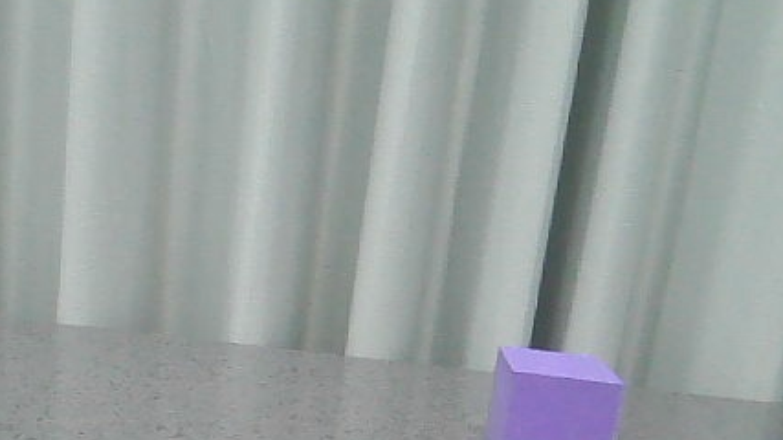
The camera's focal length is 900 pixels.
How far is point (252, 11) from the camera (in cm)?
67.7
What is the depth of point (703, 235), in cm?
72.6
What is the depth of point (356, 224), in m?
0.72
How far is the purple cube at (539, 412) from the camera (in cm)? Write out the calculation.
True size ≈ 6.8 cm
Opposite edges: (493, 407), (618, 423)
Size in pixels = √((618 − 493)² + (423 − 407)²) = 126 px
Distance from the camera = focal length × true size ÷ size in pixels = 900 × 6.8 ÷ 126 = 48.6 cm
